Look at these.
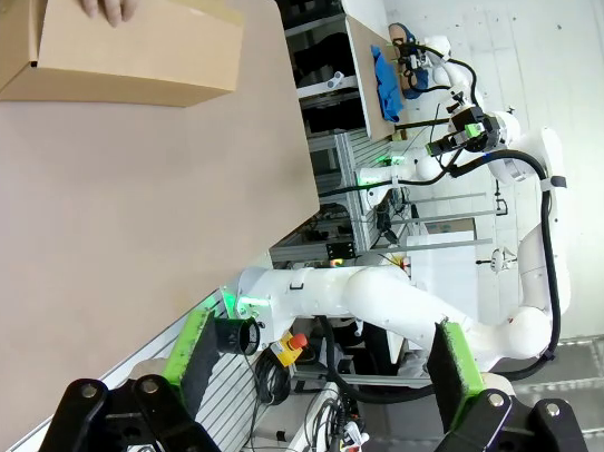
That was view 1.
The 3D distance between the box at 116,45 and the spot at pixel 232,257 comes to 44.2 centimeters.
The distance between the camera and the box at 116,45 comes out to 39.4 centimeters.
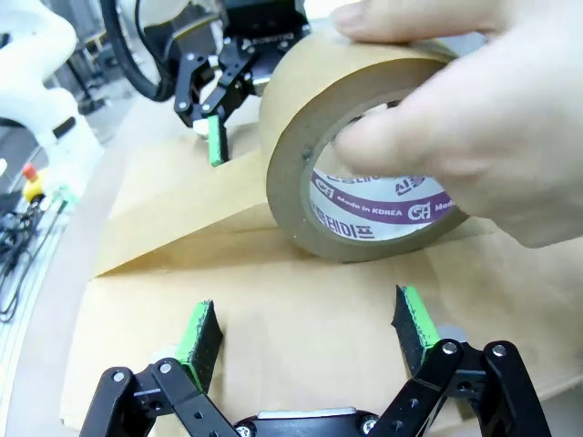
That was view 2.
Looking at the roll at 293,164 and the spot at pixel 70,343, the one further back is the spot at pixel 70,343.
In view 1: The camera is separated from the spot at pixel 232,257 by 73.9 centimeters.
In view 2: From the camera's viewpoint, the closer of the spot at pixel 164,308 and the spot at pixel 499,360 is the spot at pixel 499,360.
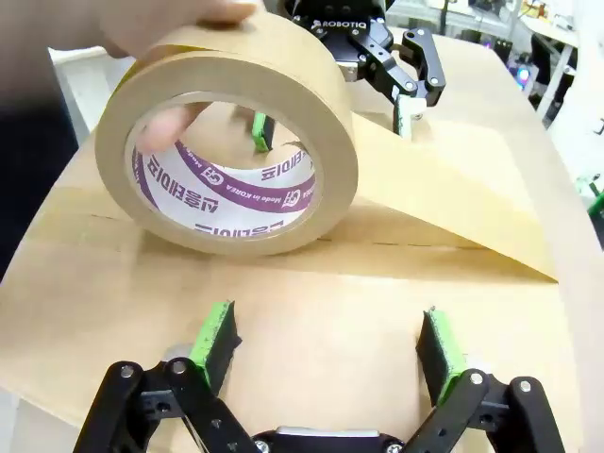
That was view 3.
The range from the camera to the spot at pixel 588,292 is 26.6 centimeters.
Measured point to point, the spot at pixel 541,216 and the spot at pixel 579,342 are 15.2 centimeters apart.
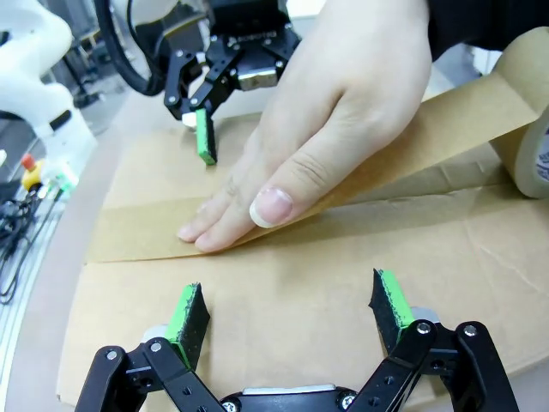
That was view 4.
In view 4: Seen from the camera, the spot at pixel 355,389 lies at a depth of 11.2 centimeters.
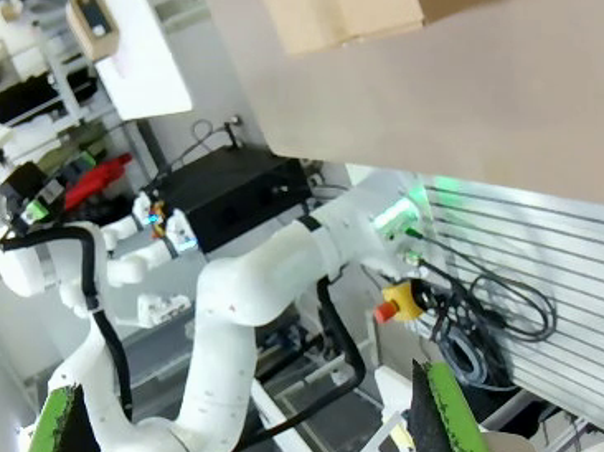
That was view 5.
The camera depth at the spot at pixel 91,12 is 186.8 centimeters.
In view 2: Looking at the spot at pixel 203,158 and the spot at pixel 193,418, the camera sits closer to the spot at pixel 193,418.
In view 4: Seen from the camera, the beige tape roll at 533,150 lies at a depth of 14.3 centimeters.
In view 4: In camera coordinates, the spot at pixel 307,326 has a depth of 13.4 centimeters.
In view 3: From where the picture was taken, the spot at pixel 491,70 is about 52.5 centimeters away.
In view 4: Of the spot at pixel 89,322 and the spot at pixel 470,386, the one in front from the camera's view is the spot at pixel 470,386.
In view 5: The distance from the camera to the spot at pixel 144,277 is 286.7 centimeters.
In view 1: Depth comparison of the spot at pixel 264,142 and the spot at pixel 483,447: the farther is the spot at pixel 264,142.
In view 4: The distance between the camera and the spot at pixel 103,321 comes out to 14.9 centimeters.
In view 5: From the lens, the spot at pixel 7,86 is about 482.9 centimeters away.
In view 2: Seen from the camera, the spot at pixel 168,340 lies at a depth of 14.8 centimeters.
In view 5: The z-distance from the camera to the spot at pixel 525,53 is 50.2 centimeters.
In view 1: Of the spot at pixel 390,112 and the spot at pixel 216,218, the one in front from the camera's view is the spot at pixel 216,218.
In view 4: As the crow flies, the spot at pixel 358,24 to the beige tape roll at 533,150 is 13.4 centimeters.
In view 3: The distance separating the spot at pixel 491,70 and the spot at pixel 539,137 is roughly 19.9 centimeters.
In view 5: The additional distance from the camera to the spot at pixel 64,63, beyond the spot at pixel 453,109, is 420.4 centimeters.
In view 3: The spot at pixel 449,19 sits 112.4 centimeters from the camera.
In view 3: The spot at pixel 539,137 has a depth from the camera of 41.0 centimeters.
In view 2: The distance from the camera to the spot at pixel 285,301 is 15.6 centimeters.
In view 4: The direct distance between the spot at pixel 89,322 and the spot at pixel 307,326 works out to 12.2 centimeters.
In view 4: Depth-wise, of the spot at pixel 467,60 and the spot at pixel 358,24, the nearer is the spot at pixel 358,24.
